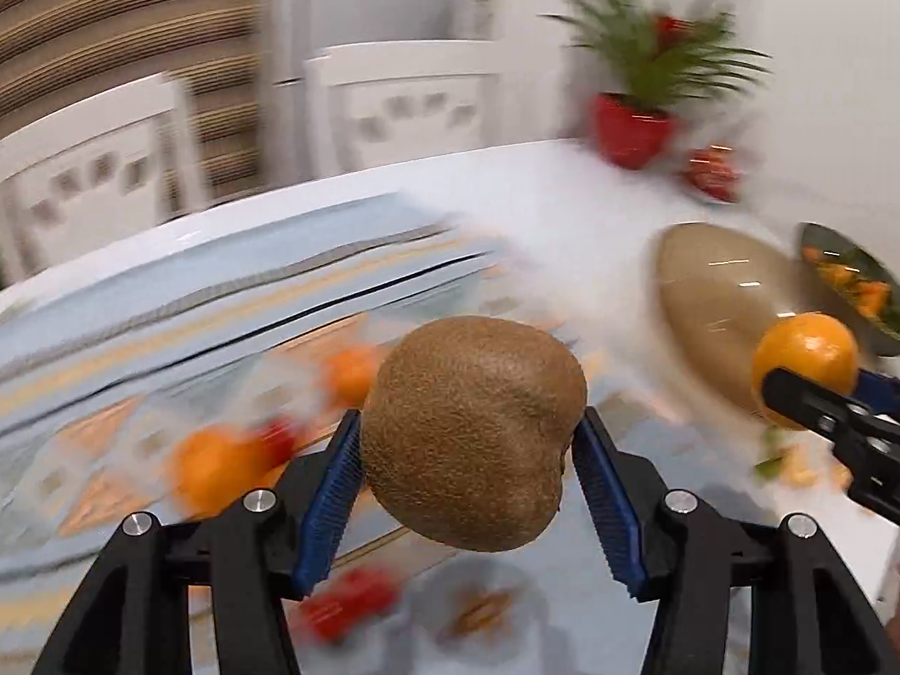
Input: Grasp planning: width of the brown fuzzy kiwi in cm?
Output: 5.0 centimetres.
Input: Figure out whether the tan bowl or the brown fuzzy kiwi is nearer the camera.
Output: The brown fuzzy kiwi.
